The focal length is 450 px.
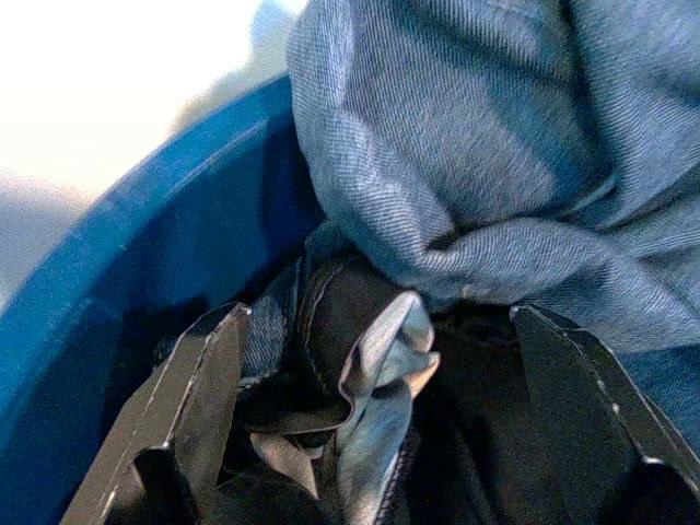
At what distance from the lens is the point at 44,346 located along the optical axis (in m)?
0.104

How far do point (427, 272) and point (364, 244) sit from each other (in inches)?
0.71

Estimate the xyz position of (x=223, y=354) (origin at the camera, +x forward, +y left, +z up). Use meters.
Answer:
(0.090, 0.026, -0.019)

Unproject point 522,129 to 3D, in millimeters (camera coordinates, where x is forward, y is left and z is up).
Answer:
(116, -44, 35)

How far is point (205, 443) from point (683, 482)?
7.6 cm

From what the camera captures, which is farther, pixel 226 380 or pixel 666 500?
pixel 226 380

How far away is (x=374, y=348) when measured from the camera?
0.125 meters

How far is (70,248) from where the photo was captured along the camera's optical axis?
0.113 meters

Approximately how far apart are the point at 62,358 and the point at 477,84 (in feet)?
0.405

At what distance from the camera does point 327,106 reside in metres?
0.117

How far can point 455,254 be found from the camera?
0.376ft

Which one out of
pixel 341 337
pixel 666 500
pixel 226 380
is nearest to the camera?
pixel 666 500

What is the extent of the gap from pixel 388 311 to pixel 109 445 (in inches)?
2.89

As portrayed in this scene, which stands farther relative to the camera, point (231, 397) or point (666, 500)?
point (231, 397)

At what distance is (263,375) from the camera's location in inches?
4.76

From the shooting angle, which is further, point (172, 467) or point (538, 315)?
point (538, 315)

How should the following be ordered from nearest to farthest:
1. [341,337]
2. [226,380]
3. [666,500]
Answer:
[666,500]
[226,380]
[341,337]

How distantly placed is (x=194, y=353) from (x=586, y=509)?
0.082 metres

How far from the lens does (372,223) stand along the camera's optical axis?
11.1 cm

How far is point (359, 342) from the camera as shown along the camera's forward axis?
4.94 inches

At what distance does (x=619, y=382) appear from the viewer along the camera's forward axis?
7.6 centimetres

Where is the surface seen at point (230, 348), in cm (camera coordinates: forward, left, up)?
(9.5, 2.6, -1.8)
